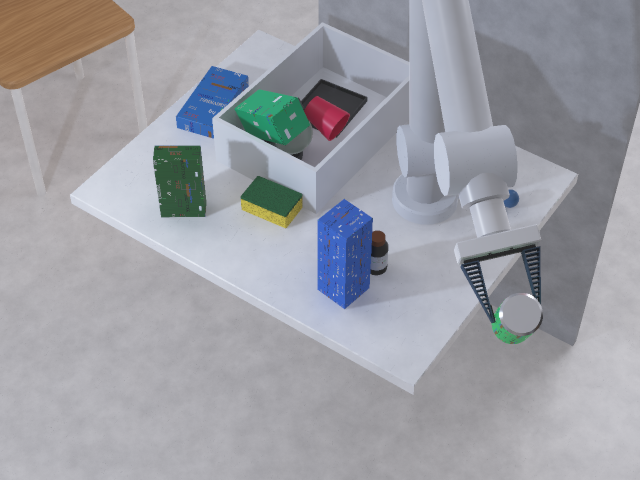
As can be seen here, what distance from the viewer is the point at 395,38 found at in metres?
2.961

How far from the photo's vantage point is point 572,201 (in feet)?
9.712

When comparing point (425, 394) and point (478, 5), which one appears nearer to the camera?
point (478, 5)

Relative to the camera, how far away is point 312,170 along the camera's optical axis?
2.354 meters

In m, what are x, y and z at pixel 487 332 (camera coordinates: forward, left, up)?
(3.352, -0.464, -0.256)

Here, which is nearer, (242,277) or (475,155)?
(475,155)

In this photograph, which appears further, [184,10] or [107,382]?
[184,10]

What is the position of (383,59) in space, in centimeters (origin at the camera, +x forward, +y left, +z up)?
(259.6, -13.6, 38.7)

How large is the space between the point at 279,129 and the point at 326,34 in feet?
1.177

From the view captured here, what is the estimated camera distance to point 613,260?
138.73 inches

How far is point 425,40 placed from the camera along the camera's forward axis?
2182 millimetres

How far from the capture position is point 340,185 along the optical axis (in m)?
2.478

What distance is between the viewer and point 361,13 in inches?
117.13

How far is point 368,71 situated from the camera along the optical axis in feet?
8.693

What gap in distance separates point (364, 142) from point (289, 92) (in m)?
0.267

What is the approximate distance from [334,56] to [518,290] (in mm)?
969

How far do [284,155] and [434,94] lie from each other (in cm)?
33.1

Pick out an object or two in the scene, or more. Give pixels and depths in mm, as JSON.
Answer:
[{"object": "box", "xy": [210, 100], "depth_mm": 2613}, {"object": "cup", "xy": [326, 117], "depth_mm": 2461}]
